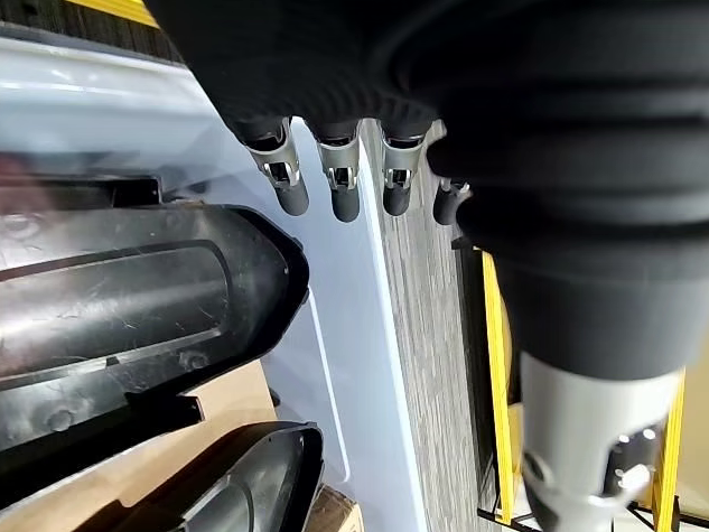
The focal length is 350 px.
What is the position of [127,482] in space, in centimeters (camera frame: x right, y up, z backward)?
(-16.3, -15.5, -24.6)

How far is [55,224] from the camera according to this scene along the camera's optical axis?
0.734 feet

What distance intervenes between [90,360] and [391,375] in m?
0.269

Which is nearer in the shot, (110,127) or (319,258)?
(110,127)

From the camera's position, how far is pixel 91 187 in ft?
0.795

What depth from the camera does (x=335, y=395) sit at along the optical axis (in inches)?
16.40

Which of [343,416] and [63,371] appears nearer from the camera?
[63,371]

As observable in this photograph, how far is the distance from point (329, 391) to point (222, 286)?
0.189 meters

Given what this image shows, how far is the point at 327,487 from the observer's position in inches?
15.17

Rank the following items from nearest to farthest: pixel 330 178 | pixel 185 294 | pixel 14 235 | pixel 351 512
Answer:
pixel 330 178, pixel 14 235, pixel 185 294, pixel 351 512

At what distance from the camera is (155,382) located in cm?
26.5

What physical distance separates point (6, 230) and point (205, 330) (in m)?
0.143

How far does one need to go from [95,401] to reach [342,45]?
0.893ft

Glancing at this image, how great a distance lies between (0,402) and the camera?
19.5cm

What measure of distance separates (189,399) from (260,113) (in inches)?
8.32

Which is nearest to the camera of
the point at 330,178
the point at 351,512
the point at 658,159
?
the point at 658,159

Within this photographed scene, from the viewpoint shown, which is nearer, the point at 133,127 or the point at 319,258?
the point at 133,127

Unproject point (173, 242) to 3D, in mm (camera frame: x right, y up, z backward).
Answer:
(-145, 18, -286)

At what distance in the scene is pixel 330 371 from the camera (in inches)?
16.23

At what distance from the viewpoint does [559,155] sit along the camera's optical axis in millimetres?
48

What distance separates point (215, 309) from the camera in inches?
12.32

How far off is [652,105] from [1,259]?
0.929 ft

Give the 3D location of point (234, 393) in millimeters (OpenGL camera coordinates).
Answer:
(-113, -121, -327)
